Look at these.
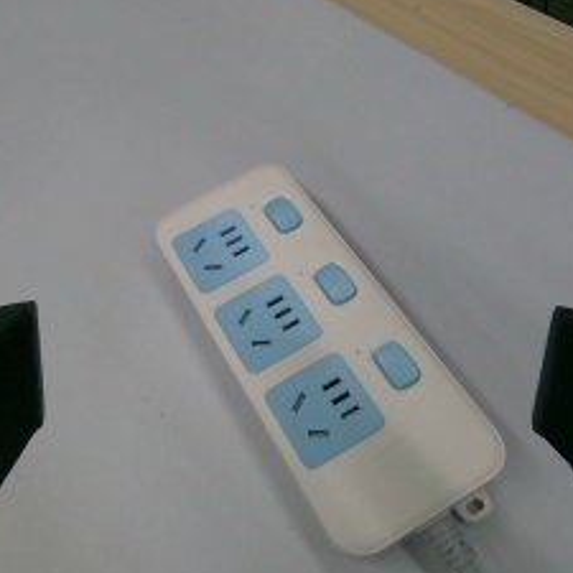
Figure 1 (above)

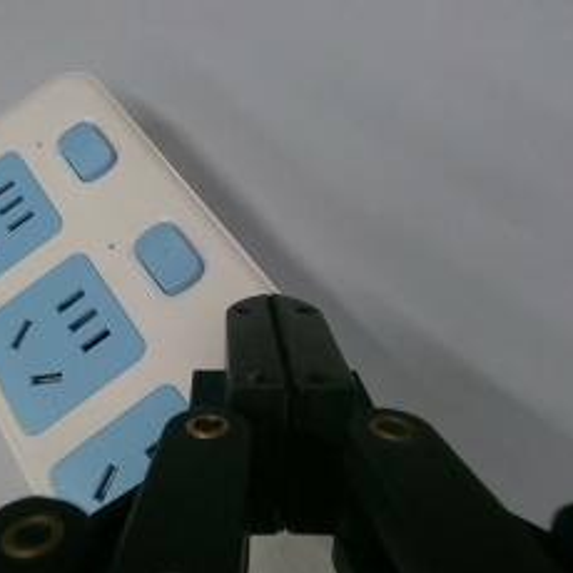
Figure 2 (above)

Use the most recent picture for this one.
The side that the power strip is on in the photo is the left.
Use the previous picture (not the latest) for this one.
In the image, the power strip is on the right.
